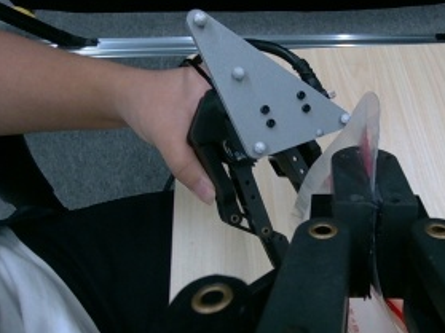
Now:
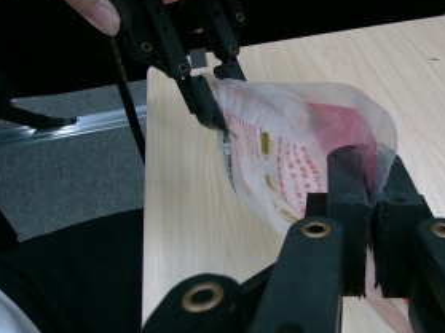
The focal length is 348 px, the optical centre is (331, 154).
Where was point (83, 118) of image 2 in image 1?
[104, 41]
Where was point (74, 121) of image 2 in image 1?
[95, 43]
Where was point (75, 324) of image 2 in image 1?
[110, 302]
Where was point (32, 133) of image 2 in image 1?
[55, 48]
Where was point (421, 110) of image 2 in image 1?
[434, 159]
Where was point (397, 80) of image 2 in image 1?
[419, 118]
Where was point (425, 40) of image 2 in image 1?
out of view
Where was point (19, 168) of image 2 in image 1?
hidden
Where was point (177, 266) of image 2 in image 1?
hidden
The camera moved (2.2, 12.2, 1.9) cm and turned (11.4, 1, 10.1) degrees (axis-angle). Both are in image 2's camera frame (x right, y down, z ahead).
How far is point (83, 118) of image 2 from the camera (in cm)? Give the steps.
Match in image 1: (104, 41)
Lens distortion: small
With the camera's turn undone = (104, 41) rotated by (-11.4, -1, -10.1) degrees = (93, 153)
Disparity in y = 153 - 118 = 35 px
Pixels from centre = 153 - 154 = -1 px
Depth = (focal length * move down - pixels from centre * move ahead) / disparity = (348 * 12.2 - (-1) * 1.9) / 35 = (4245.6 - (-1.9)) / 35 = 4247.5 / 35 = 121.4 cm
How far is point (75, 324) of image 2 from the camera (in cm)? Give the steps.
Match in image 1: (110, 302)
Lens distortion: small
With the camera's turn undone = (110, 302) rotated by (-11.4, -1, -10.1) degrees = (112, 440)
Disparity in y = 440 - 324 = 116 px
Pixels from centre = 440 - 154 = 286 px
Depth = (focal length * move down - pixels from centre * move ahead) / disparity = (348 * 12.2 - 286 * 1.9) / 116 = (4245.6 - 543.4) / 116 = 3702.2 / 116 = 31.9 cm
